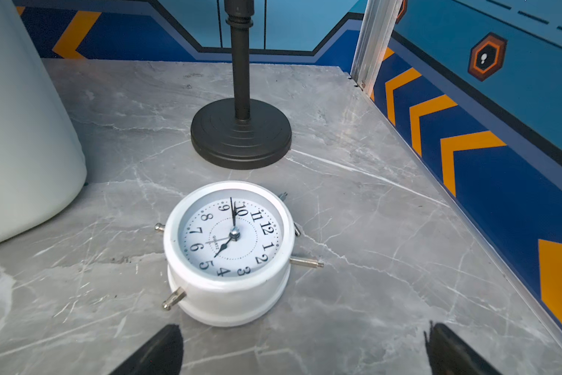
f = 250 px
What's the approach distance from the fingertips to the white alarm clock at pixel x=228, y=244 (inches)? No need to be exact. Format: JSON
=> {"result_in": 3}
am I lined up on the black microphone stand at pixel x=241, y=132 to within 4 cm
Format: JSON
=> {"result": false}
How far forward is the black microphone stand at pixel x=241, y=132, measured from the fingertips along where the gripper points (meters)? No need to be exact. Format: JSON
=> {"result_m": 0.21}
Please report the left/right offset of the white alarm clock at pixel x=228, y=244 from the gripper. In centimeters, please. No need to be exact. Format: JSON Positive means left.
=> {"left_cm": 5}
